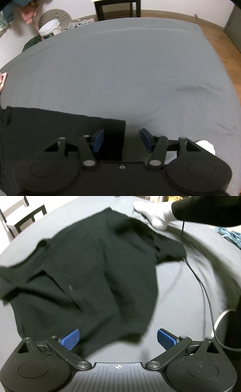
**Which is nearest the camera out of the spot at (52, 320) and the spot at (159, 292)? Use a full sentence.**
Of the spot at (52, 320) and the spot at (159, 292), the camera is closer to the spot at (52, 320).

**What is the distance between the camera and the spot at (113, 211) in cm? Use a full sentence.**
The depth at the spot at (113, 211) is 40.9 centimeters.

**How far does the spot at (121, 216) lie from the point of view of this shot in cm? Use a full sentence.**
From the viewpoint of this photo, the spot at (121, 216) is 38.6 centimeters away.

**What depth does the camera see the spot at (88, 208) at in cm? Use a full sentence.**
The distance between the lens and the spot at (88, 208) is 44.8 centimeters.

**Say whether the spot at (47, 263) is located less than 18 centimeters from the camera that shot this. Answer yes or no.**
no

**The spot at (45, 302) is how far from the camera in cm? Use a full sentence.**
From where the picture was taken, the spot at (45, 302) is about 21.5 centimeters away.

